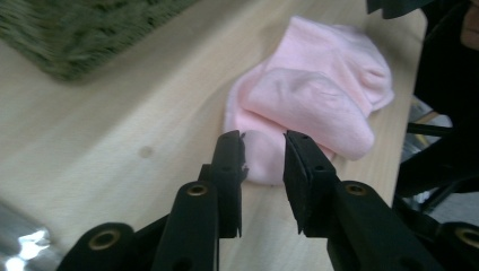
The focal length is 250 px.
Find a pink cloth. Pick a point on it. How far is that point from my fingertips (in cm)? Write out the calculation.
Where the fingertips would meet: pixel (262, 149), depth: about 11.2 cm
Pink cloth: pixel (312, 93), depth: about 12.5 cm
Ahead = object depth - fingertip depth = 12.5 - 11.2 = 1.3 cm
Right of the fingertips: about 2.7 cm
Down from the fingertips: about -2.8 cm
Distance = sqrt(ahead^2 + right^2 + down^2) = sqrt(1.3^2 + 2.7^2 + (-2.8)^2) = 4.1 cm
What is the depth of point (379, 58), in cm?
19.3
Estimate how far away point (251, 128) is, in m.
0.133
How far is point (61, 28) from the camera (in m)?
0.090
